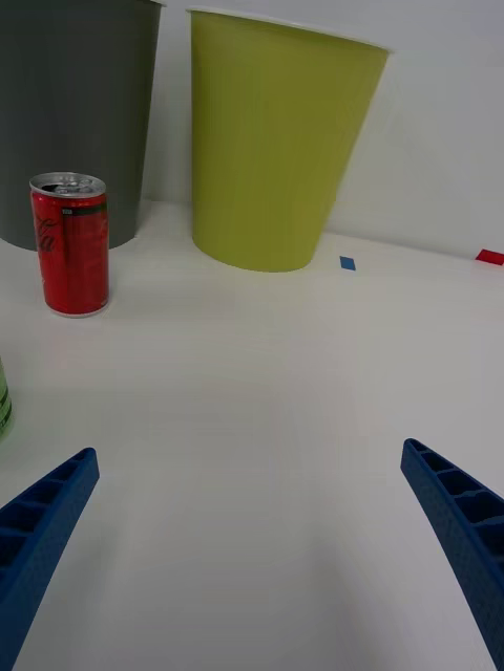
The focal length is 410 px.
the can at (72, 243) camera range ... 304 mm
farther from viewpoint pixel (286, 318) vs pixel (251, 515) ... pixel (286, 318)
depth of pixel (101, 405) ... 272 mm
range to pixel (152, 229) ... 513 mm
